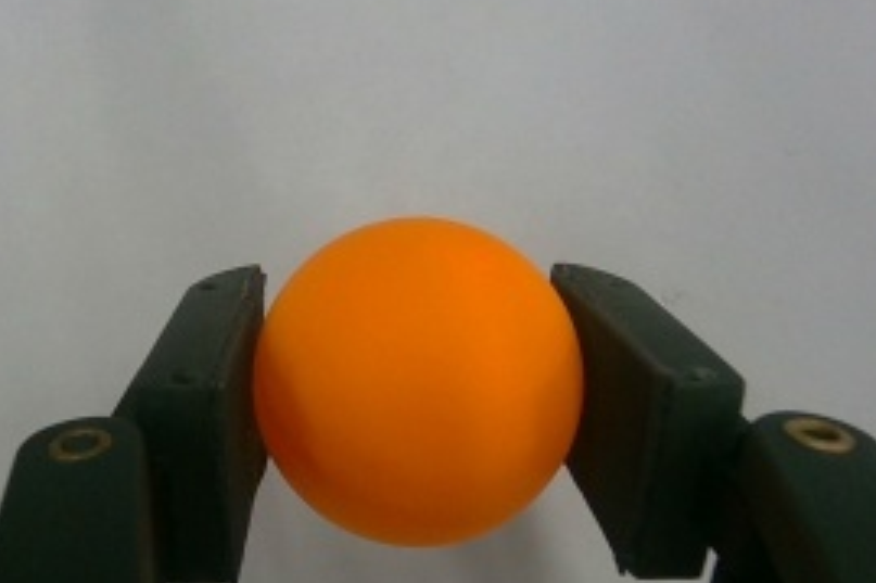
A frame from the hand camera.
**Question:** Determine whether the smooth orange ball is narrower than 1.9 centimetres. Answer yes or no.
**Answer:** no

